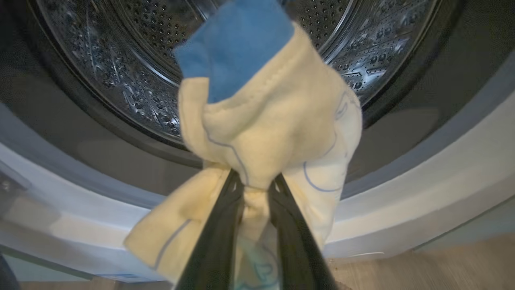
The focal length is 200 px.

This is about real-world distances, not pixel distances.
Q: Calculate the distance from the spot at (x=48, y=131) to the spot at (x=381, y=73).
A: ~29.5 cm
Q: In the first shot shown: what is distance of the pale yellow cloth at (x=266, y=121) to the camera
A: ~7.3 cm
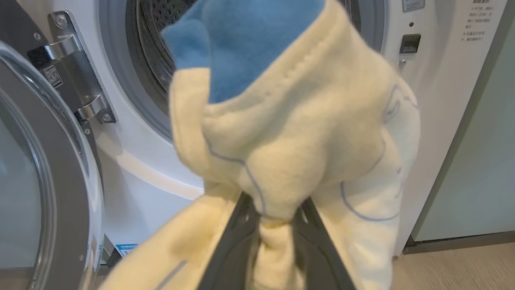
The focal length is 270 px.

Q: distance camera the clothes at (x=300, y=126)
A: ~7.2 cm
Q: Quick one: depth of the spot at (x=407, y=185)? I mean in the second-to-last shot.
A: ~20.2 cm
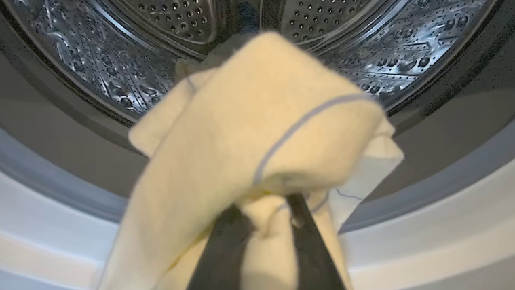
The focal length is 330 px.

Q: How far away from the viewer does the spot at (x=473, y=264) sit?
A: ~25.7 cm
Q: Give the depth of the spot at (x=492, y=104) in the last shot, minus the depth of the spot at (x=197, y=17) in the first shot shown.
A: -21.1 cm
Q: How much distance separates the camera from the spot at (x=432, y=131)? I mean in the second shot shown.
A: ~37.6 cm
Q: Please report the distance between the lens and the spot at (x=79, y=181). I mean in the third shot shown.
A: ~19.9 cm
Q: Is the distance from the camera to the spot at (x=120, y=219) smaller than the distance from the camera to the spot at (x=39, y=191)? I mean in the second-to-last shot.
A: no
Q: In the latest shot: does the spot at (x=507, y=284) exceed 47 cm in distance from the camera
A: no
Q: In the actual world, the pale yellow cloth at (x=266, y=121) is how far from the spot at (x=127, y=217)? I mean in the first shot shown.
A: ~21.9 cm
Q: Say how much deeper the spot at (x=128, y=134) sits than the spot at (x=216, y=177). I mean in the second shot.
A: ~31.5 cm
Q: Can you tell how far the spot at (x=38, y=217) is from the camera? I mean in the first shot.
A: ~17.9 cm
